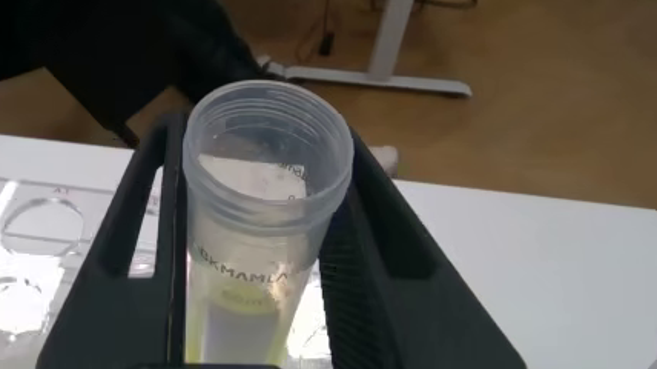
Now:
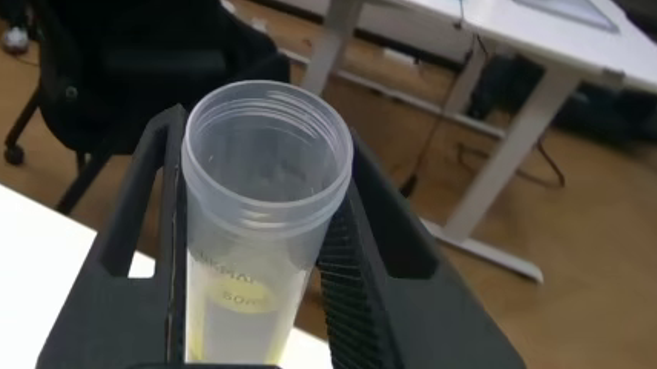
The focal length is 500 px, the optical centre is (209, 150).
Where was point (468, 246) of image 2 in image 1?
[394, 83]
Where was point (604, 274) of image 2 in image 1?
[527, 73]
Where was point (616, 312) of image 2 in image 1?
[543, 103]
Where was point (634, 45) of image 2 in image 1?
out of view
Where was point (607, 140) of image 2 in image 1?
out of view
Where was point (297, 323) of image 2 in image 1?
hidden
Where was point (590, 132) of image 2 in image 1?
out of view
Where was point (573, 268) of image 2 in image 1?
[498, 75]
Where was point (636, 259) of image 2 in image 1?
[554, 50]
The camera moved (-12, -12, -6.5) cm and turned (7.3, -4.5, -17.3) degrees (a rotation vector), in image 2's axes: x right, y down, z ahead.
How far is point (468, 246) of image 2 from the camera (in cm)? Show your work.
Same point in image 1: (394, 83)
Lens distortion: small
Without the rotation = (394, 83) rotated by (-7.3, 4.5, 17.3) degrees = (442, 211)
Disparity in y = 211 - 246 = -35 px
Pixels from centre = 211 - 150 = 61 px
Depth = (focal length · move down - pixels from centre · move ahead) / disparity = (500 · (-12) - 61 · (-6.5)) / (-35) = (-6000 - (-396.5)) / (-35) = -5603.5 / (-35) = 160.1 cm
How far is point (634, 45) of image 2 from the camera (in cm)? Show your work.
Same point in image 1: out of view, so can't triangulate
Estimated depth ≈ 135.1 cm
